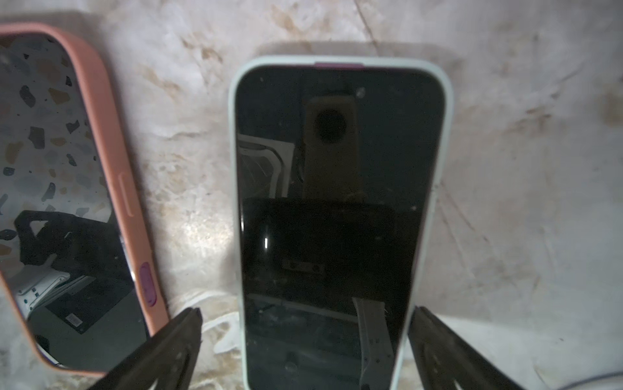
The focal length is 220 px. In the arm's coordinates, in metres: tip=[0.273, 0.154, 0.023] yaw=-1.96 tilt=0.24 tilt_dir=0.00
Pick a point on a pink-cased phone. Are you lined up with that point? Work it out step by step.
Pink-cased phone: at (85, 60)
Where the gripper would land: (308, 316)
Error right in the picture ≈ -0.076 m
Error up in the picture ≈ 0.094 m
Picture right, in the arm's axes = (cos(yaw), sin(yaw)) = (cos(-1.96), sin(-1.96)) = (-0.379, -0.925)
Picture up, in the arm's axes = (-sin(yaw), cos(yaw)) = (0.925, -0.379)
Move = error right × picture right + error up × picture up = -0.076 × (-0.379, -0.925) + 0.094 × (0.925, -0.379) = (0.116, 0.035) m
Goal = tip + move = (0.273, 0.154) + (0.116, 0.035) = (0.389, 0.189) m
Length of the move = √(0.116² + 0.035²) = 0.121 m
Lined up (within 0.02 m)? 0.121 ≥ 0.02, so no
